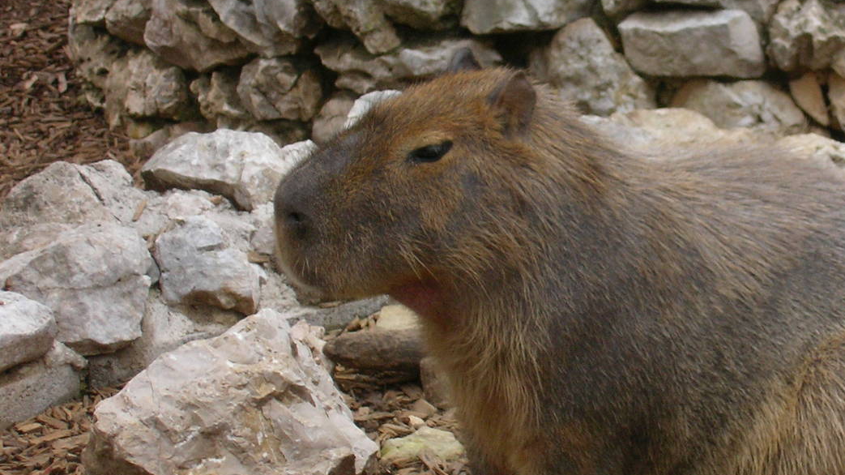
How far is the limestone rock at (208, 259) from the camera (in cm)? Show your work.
Opposite edges: (160, 273), (263, 273)
Actual size ≈ 14.2 cm
Apparent size = 263 - 160 = 103 px
Focal length ≈ 3910 px
Depth = focal length * actual size / apparent size = 3910 * 14.2 / 103 = 539.0 cm
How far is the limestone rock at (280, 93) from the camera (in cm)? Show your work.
Opposite edges: (236, 88), (324, 88)
Actual size ≈ 15.0 cm
Apparent size = 324 - 236 = 88 px
Depth = focal length * actual size / apparent size = 3910 * 15.0 / 88 = 666.5 cm
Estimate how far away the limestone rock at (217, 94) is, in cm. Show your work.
Opposite edges: (218, 69), (235, 128)
Actual size ≈ 11.1 cm
Apparent size = sqrt((235 - 218)^2 + (128 - 69)^2) = 61 px
Depth = focal length * actual size / apparent size = 3910 * 11.1 / 61 = 711.5 cm
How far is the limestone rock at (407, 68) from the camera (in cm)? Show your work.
Opposite edges: (319, 57), (500, 61)
Actual size ≈ 31.9 cm
Apparent size = sqrt((500 - 319)^2 + (61 - 57)^2) = 181 px
Depth = focal length * actual size / apparent size = 3910 * 31.9 / 181 = 689.1 cm
